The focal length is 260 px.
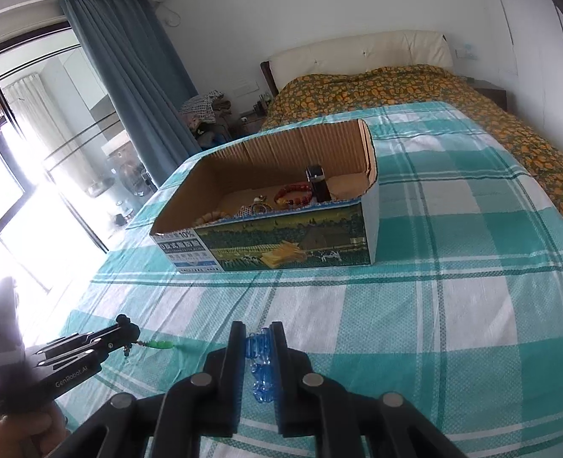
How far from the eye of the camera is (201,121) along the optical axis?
2187 millimetres

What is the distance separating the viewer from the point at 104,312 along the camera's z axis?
1.163 feet

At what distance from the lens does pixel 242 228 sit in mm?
268

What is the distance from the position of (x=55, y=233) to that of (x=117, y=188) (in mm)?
926

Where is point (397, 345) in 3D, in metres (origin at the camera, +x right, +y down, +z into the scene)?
(0.101, 0.094, 0.188)

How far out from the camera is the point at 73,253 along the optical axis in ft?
6.663

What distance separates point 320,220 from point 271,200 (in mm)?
195

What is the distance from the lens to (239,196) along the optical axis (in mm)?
471

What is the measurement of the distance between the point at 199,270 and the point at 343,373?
240mm

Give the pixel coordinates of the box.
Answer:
(255, 210)

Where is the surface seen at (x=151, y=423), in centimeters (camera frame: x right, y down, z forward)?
(-3.9, 5.9, 5.6)

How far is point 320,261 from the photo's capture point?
0.277 m

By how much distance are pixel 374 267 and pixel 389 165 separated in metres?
0.218

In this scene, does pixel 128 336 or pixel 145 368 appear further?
pixel 145 368

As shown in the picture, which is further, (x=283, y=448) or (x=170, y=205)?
(x=170, y=205)

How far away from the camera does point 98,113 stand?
7.114 feet

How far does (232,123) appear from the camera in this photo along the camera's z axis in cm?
249.5

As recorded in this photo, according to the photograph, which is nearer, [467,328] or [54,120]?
[467,328]
